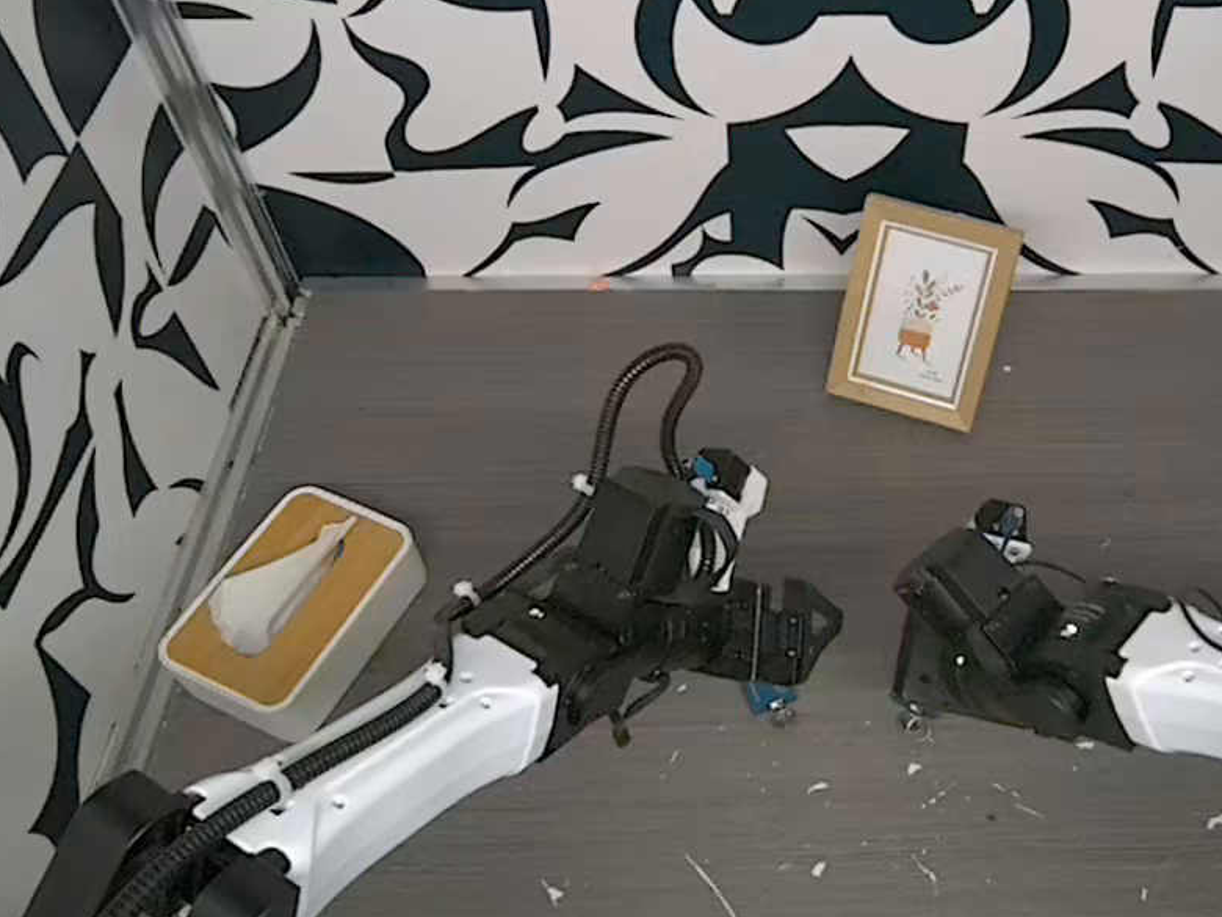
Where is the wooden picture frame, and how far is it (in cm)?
(921, 306), 109.7 cm
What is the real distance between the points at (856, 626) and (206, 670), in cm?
49.3
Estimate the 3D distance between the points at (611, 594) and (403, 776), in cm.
17.6
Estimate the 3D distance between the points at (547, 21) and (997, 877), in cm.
79.9
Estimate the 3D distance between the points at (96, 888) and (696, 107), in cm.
84.8
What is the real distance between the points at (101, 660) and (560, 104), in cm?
61.4
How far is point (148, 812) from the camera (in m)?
0.448
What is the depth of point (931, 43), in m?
1.077
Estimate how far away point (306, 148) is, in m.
1.149
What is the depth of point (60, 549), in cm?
92.0
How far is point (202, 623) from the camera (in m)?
0.918
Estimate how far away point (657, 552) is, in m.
0.682
